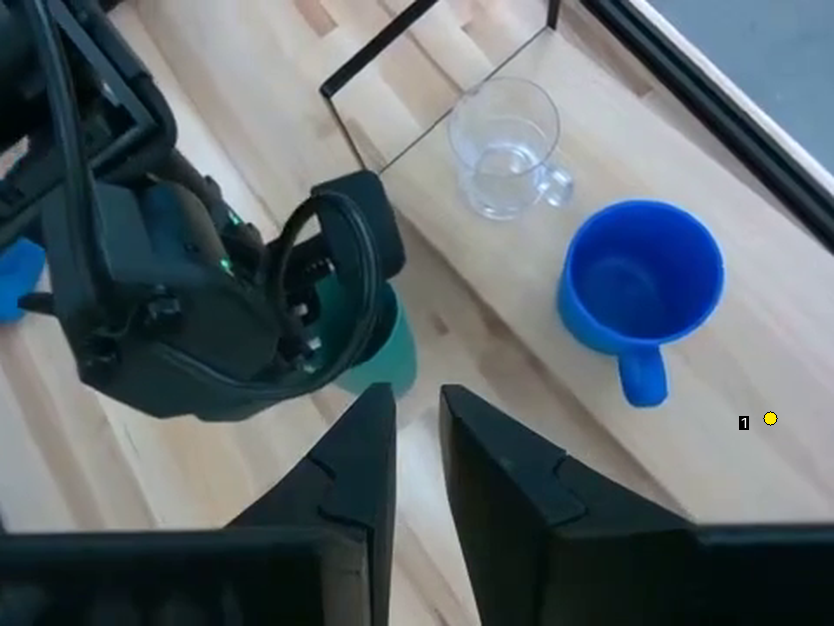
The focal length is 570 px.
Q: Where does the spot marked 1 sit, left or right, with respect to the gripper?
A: right
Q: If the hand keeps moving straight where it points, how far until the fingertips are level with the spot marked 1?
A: 23.4 centimetres
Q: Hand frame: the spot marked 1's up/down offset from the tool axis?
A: 14.4 centimetres down
